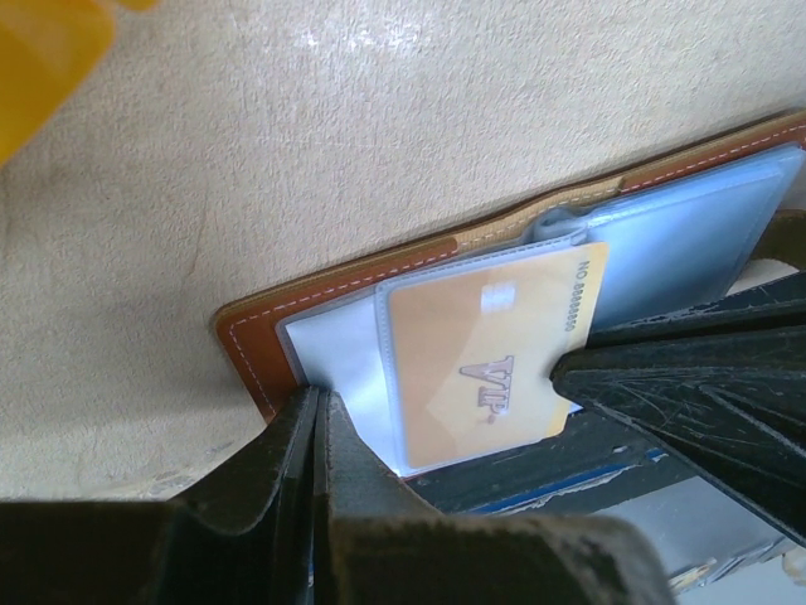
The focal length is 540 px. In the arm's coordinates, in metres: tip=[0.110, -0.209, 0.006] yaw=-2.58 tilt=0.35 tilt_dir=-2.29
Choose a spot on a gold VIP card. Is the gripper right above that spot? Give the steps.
Gold VIP card: at (484, 318)
Spot straight below the gripper: (314, 389)
Gap right in the picture ≈ 0.043 m
Gap up in the picture ≈ 0.021 m
Picture right, in the arm's axes = (cos(yaw), sin(yaw)) = (cos(-2.58), sin(-2.58)) = (-0.846, -0.533)
Picture up, in the arm's axes = (-sin(yaw), cos(yaw)) = (0.533, -0.846)
Move = gap right · picture right + gap up · picture up = 0.043 · (-0.846, -0.533) + 0.021 · (0.533, -0.846) = (-0.025, -0.041) m
Goal = tip + move = (0.110, -0.209) + (-0.025, -0.041) = (0.085, -0.250) m
Length of the move = √((-0.025)² + (-0.041)²) = 0.048 m
Lined up (within 0.02 m)? 0.048 ≥ 0.02, so no
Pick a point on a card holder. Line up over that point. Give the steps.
Card holder: at (249, 318)
Spot straight below the gripper: (314, 389)
Gap right in the picture ≈ -0.015 m
Gap up in the picture ≈ 0.034 m
Picture right, in the arm's axes = (cos(yaw), sin(yaw)) = (cos(-2.58), sin(-2.58)) = (-0.846, -0.533)
Picture up, in the arm's axes = (-sin(yaw), cos(yaw)) = (0.533, -0.846)
Move = gap right · picture right + gap up · picture up = -0.015 · (-0.846, -0.533) + 0.034 · (0.533, -0.846) = (0.031, -0.021) m
Goal = tip + move = (0.110, -0.209) + (0.031, -0.021) = (0.141, -0.230) m
Length of the move = √(0.031² + (-0.021)²) = 0.037 m
Already lined up (within 0.02 m)? 0.037 ≥ 0.02, so no
